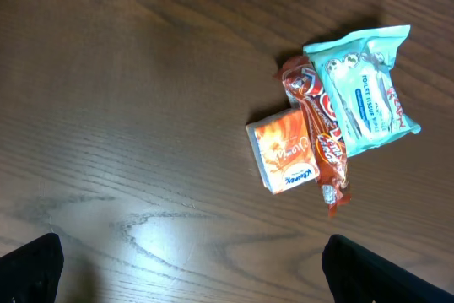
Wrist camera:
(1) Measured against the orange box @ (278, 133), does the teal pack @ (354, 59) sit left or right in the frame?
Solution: Right.
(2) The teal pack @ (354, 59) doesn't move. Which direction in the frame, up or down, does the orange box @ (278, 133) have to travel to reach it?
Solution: Up.
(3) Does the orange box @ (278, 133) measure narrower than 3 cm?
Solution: No.
